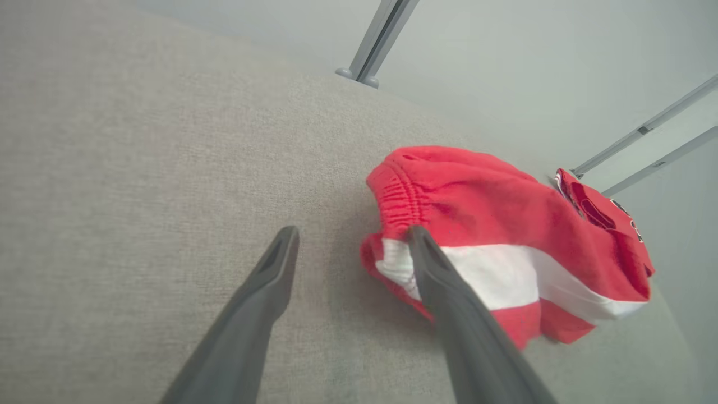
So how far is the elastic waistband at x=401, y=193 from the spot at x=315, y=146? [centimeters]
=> 13.1 cm
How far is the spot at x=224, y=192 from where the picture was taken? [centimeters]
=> 16.5 cm
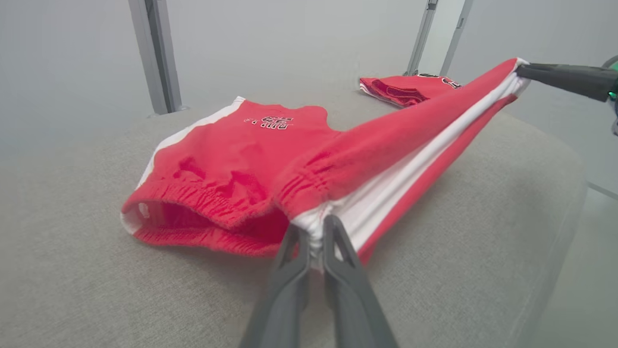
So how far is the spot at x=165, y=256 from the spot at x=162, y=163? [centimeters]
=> 6.8 cm
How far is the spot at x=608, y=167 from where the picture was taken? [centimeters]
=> 89.3 cm
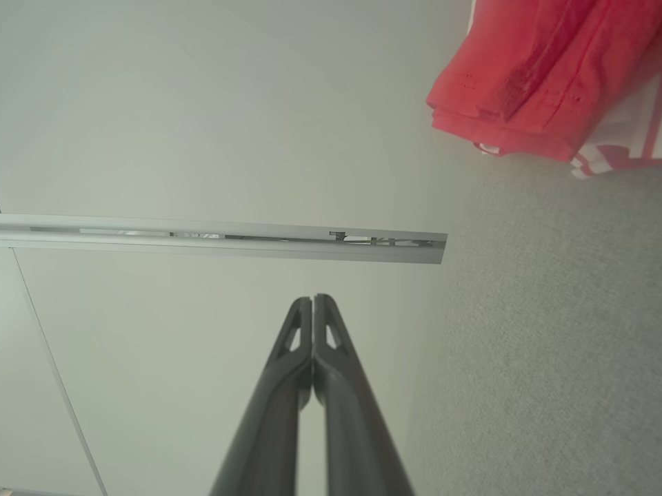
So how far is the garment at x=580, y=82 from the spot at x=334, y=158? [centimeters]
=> 54.7 cm
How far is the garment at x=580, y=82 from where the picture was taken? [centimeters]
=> 16.4 cm
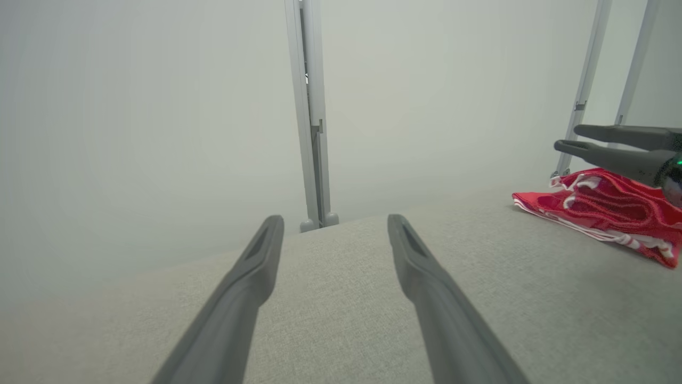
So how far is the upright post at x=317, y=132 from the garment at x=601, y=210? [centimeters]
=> 55.3 cm
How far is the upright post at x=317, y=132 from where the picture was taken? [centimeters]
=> 65.8 cm
